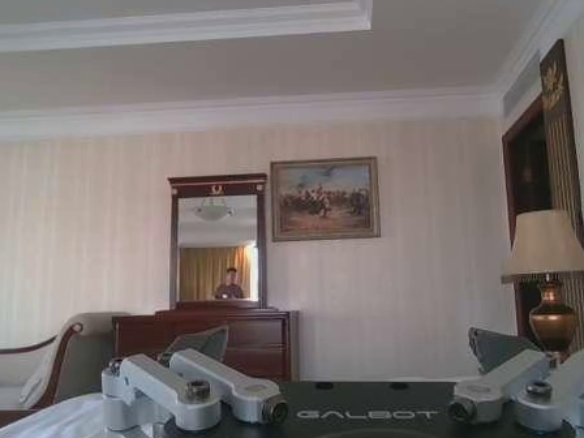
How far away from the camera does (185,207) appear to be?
3.89 metres

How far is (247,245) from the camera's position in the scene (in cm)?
379.3

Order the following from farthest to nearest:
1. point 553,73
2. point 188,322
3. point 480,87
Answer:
point 480,87, point 188,322, point 553,73

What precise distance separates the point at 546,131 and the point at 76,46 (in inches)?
110.86

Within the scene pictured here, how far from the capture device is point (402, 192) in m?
3.75

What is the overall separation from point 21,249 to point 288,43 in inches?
101.79

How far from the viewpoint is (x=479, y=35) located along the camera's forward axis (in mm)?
3040

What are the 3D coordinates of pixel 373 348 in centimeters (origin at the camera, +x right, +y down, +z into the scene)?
(58.1, 92.1, 358.9)

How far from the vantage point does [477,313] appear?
353.8 centimetres

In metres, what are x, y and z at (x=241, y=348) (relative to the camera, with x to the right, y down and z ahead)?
(-0.311, 0.821, 3.252)

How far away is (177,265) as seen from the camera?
382.4 centimetres

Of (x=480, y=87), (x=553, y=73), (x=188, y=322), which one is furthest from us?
(x=480, y=87)

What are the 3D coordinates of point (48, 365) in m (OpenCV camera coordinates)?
(-1.445, 0.877, 3.129)

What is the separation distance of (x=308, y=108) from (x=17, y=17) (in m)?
1.96

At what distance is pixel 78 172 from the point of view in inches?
160.55

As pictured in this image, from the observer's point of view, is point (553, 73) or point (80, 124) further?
point (80, 124)

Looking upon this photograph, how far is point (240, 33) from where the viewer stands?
3027mm

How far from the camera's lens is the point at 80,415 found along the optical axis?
1.51 metres

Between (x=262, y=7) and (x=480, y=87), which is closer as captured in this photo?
(x=262, y=7)

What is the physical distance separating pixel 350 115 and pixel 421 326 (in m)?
1.66

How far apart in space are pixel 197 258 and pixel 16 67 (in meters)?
1.72

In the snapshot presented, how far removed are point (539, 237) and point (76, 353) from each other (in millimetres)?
2717

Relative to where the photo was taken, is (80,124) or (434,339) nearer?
(434,339)
